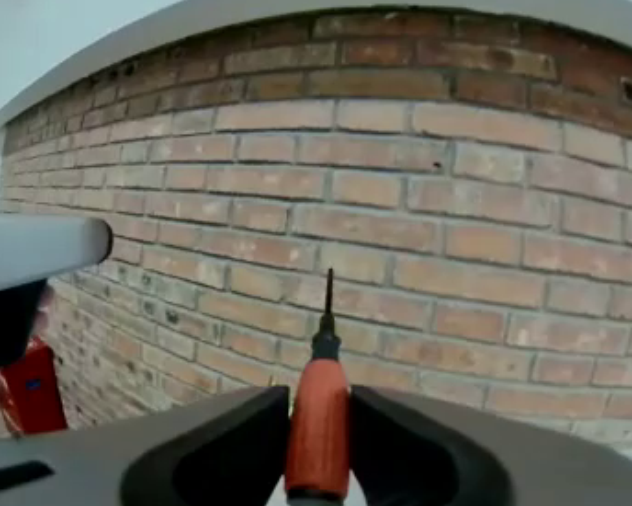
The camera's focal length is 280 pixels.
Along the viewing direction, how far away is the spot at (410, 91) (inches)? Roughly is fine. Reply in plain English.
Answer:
In camera coordinates, the spot at (410, 91) has a depth of 15 inches.
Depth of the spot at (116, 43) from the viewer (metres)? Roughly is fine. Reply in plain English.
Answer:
In camera coordinates, the spot at (116, 43) has a depth of 0.43 metres.
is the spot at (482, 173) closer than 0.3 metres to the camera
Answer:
Nope
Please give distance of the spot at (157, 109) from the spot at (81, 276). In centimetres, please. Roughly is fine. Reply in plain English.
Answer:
The 3D distance between the spot at (157, 109) and the spot at (81, 276) comes to 51 centimetres.
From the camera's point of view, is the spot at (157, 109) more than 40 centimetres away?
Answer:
Yep
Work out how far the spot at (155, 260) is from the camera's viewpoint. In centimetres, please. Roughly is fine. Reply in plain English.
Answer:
The camera is separated from the spot at (155, 260) by 55 centimetres.
